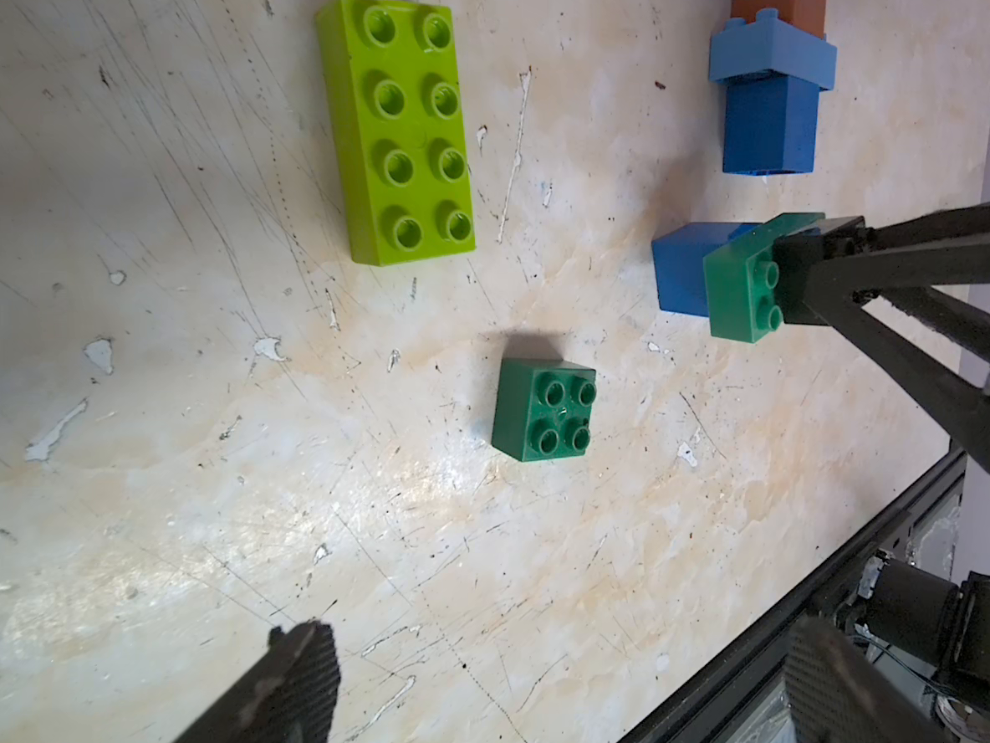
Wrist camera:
Horizontal alignment with the lime brick at (390, 57) requires moving which way, left or right? Answer in a sentence. Answer: The side of the gripper that the lime brick at (390, 57) is on is the left.
please estimate depth for the small dark green square brick at (545, 391)
Answer in centimetres. Answer in a sentence. Answer: The small dark green square brick at (545, 391) has a depth from the camera of 19.3 cm.
